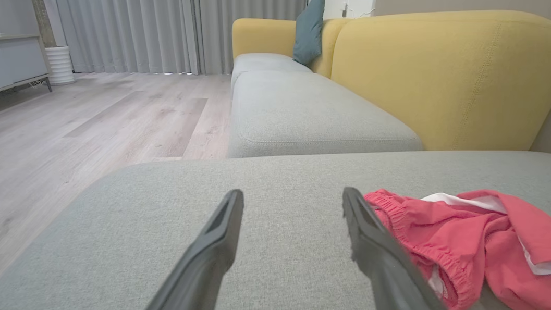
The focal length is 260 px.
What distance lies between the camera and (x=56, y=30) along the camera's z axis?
10.068ft

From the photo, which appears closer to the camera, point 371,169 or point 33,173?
point 371,169

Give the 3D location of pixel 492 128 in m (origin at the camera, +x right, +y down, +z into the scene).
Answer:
(0.597, -0.075, 0.655)

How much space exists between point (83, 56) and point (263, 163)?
4.042m

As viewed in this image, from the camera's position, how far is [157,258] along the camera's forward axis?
10.44 inches

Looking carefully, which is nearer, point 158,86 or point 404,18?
point 404,18

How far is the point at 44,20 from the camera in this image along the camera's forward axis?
2.638 meters

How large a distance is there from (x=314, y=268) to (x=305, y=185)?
0.155 m

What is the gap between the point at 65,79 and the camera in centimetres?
279.8

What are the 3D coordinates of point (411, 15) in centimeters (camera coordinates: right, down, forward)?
(50.7, -52.3, 94.5)

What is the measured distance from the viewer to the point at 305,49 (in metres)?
1.916

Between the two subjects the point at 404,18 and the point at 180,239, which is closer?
the point at 180,239

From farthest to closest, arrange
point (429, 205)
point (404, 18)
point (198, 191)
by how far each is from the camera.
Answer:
point (404, 18), point (198, 191), point (429, 205)

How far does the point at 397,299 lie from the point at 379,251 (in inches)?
0.60

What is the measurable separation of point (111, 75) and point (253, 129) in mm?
3412

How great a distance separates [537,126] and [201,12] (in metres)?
3.635

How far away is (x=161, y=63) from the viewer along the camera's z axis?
3.561 m

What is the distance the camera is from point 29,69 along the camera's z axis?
226.8cm

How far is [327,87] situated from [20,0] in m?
3.227

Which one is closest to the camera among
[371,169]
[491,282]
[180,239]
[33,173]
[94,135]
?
[491,282]

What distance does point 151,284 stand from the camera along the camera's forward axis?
0.237m

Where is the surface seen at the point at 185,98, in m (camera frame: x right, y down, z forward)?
(-0.811, -0.507, 2.394)

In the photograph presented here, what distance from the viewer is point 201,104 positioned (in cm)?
222.0
